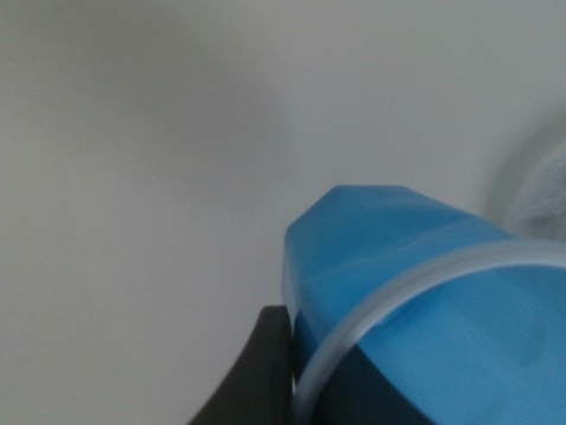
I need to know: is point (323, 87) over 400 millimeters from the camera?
No
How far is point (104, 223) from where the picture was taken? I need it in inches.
7.4
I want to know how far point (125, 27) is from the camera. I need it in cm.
17.4
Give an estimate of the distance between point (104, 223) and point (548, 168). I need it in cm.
16.5
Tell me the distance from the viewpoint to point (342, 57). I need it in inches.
7.3
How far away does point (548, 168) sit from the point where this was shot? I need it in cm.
20.3
